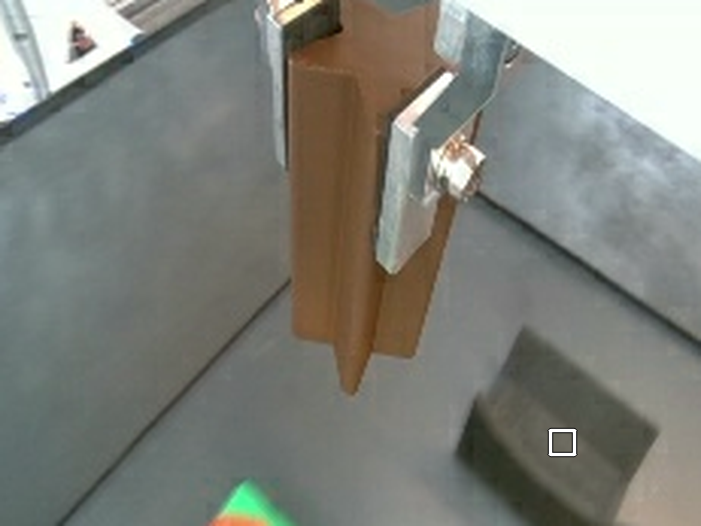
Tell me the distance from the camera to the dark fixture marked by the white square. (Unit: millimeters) 404 millimetres
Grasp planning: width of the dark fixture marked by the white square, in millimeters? 142 millimetres
